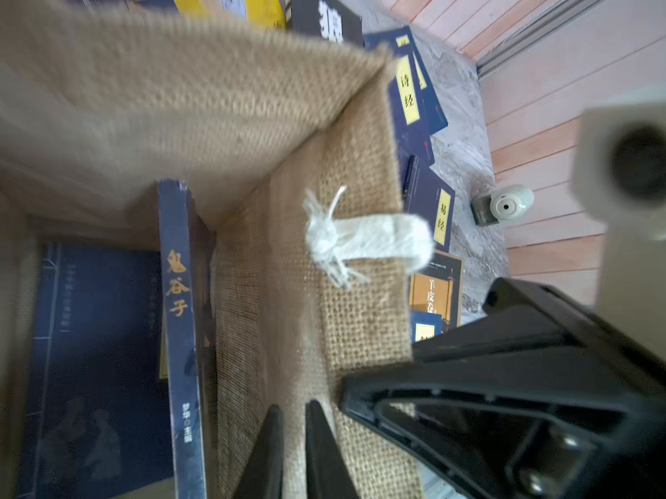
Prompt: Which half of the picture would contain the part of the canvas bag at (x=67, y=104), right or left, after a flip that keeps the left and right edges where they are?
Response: left

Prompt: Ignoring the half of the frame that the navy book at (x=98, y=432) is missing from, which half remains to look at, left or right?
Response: left

